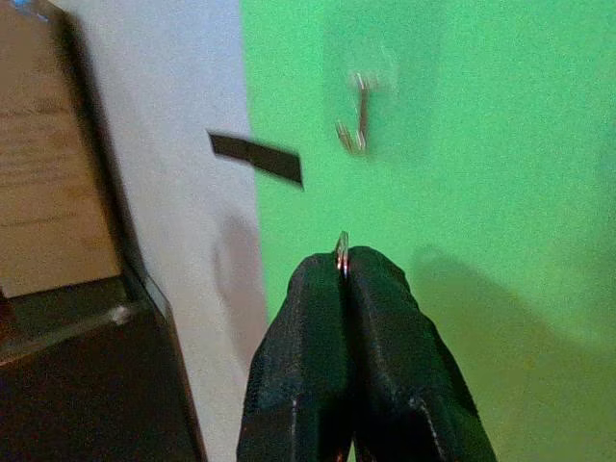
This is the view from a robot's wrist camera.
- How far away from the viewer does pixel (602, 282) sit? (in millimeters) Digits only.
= 87
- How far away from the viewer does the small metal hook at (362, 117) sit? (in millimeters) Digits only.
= 135
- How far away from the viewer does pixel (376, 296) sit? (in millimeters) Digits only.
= 74
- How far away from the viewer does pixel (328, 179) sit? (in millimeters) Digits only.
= 162
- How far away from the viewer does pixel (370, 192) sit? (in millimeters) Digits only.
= 142
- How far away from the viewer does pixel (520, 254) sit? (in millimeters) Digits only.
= 101
